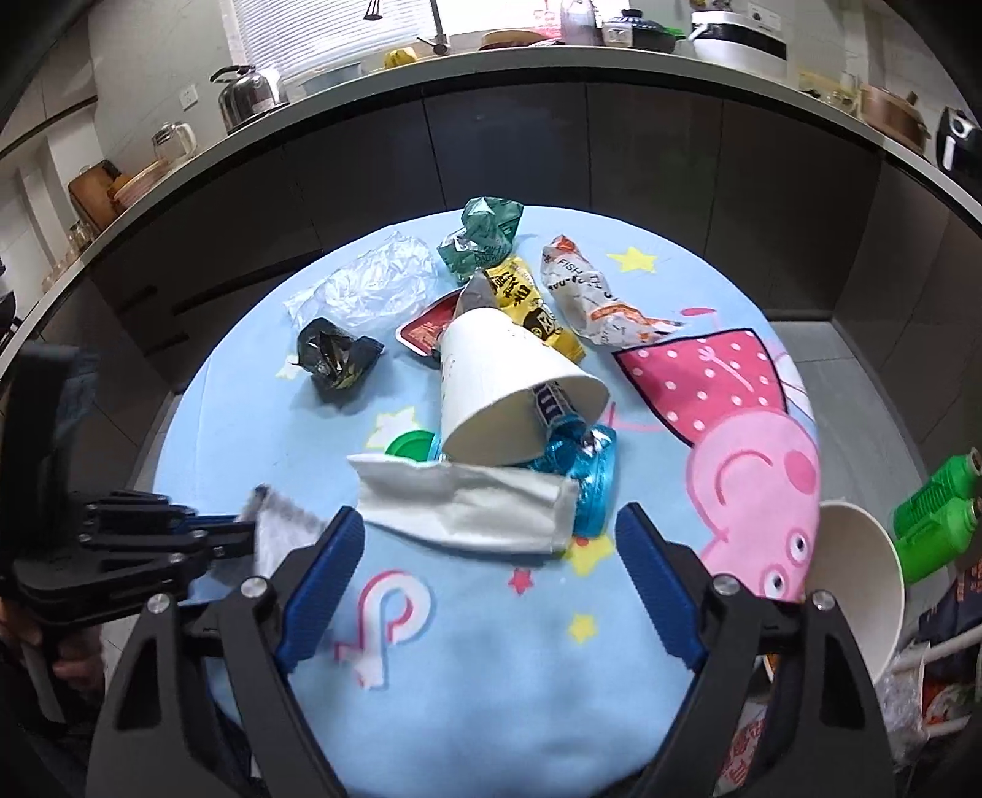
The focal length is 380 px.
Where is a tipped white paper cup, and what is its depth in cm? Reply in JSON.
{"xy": [510, 393], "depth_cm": 15.8}
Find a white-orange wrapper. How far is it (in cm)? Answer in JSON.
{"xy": [596, 295], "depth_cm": 22.9}
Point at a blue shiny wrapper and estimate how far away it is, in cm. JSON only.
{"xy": [590, 479], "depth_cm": 17.9}
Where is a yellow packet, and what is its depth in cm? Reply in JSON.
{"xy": [528, 301], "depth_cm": 24.7}
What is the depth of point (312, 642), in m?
0.07
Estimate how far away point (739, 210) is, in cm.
74.3
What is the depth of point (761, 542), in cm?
15.2
